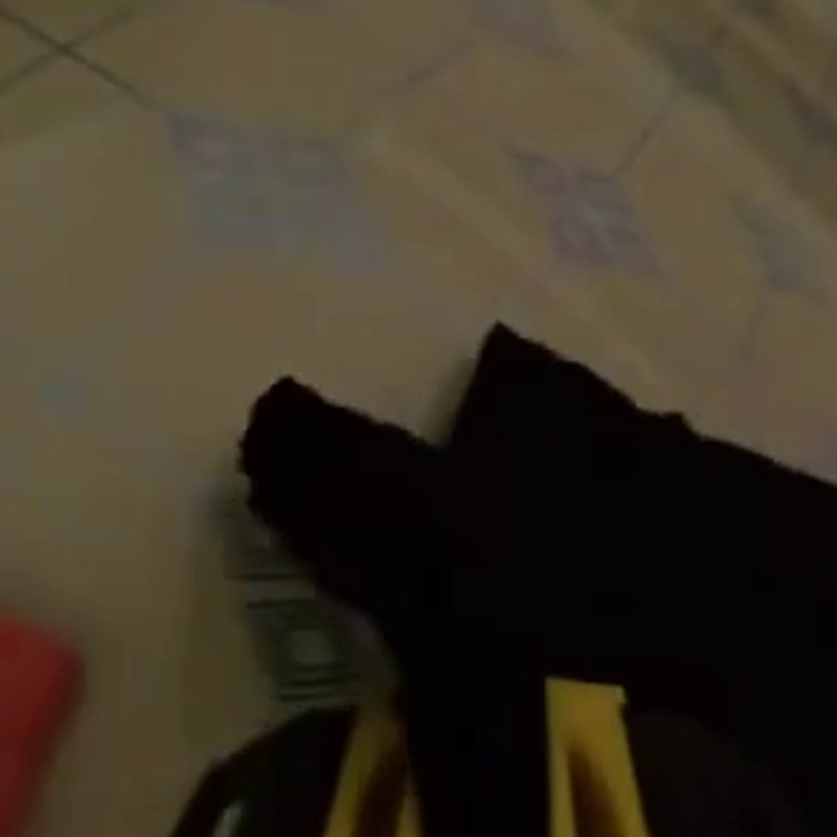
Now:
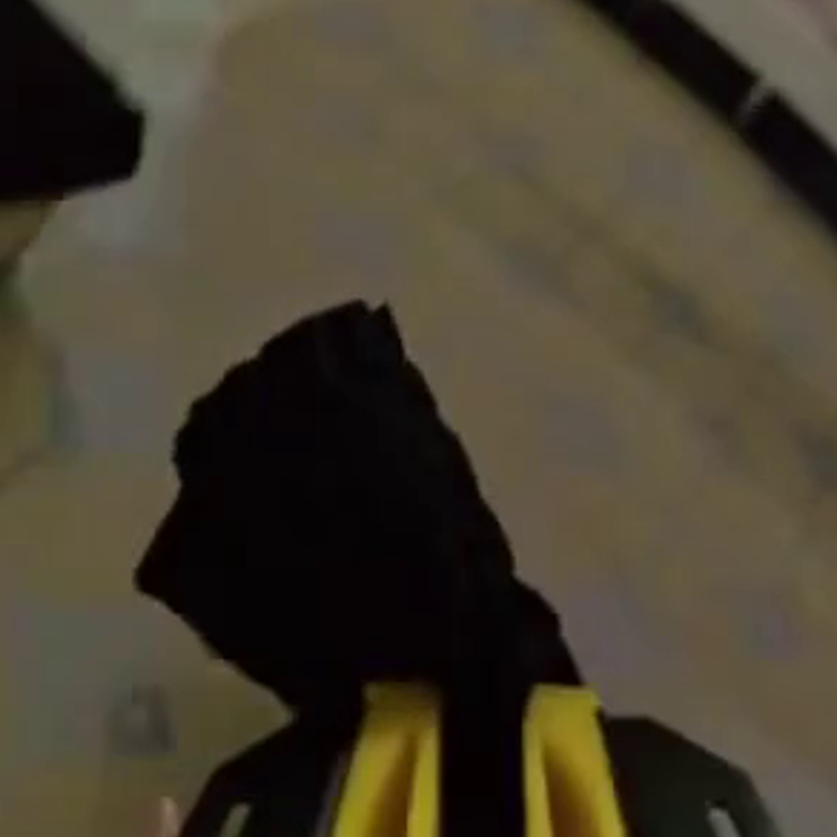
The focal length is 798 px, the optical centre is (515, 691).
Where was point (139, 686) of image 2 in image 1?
[313, 198]
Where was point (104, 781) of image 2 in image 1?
[283, 286]
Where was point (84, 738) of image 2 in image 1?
[254, 241]
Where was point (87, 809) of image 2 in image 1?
[264, 314]
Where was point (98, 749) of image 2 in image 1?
[272, 253]
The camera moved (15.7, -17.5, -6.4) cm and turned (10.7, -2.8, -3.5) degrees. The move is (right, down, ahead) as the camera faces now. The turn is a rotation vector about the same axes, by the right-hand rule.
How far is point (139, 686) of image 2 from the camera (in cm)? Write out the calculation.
Match in image 1: (313, 198)
Lens distortion: too large to triangulate
Estimated depth ≈ 44.8 cm
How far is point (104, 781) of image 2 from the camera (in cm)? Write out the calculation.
Match in image 1: (283, 286)
Lens distortion: too large to triangulate
Estimated depth ≈ 42.1 cm
